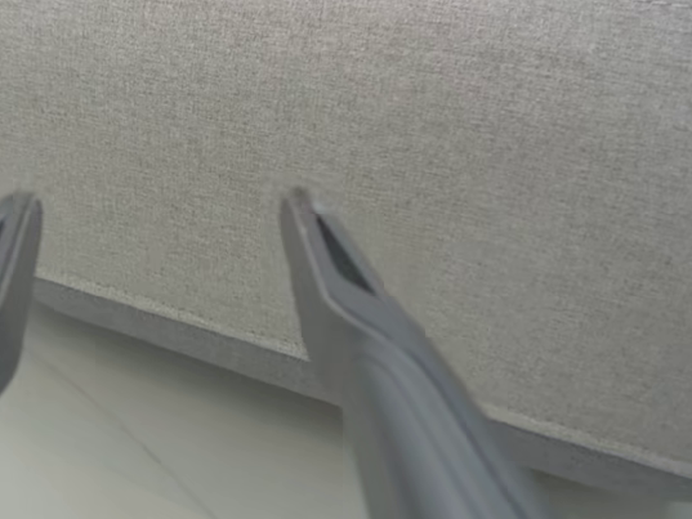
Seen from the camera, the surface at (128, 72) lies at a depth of 0.26 m.
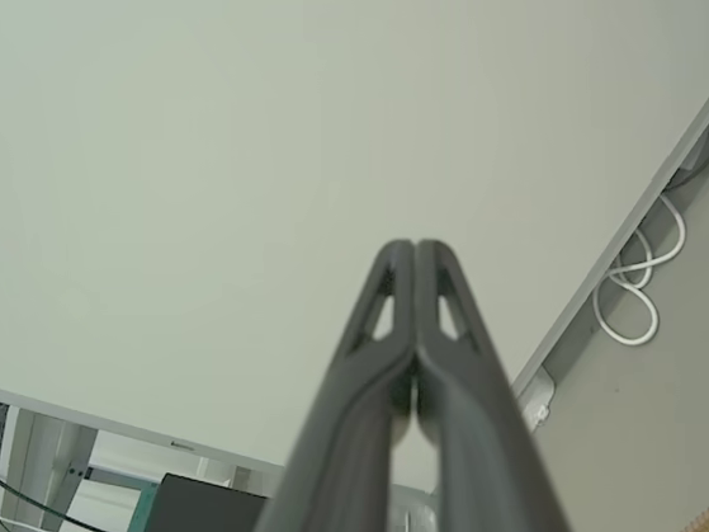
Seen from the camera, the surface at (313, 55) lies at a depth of 0.66 m.
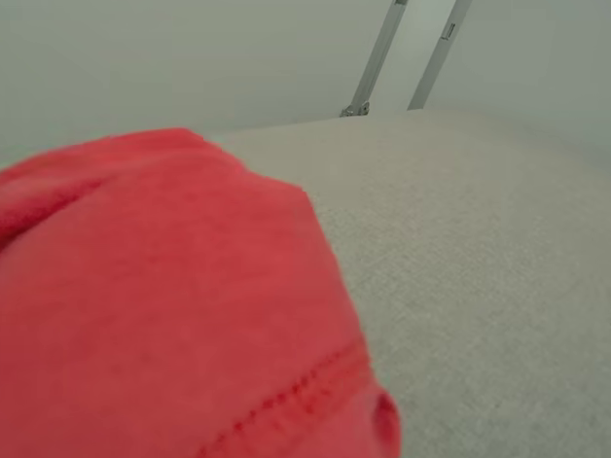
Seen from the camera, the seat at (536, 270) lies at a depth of 0.35 m.
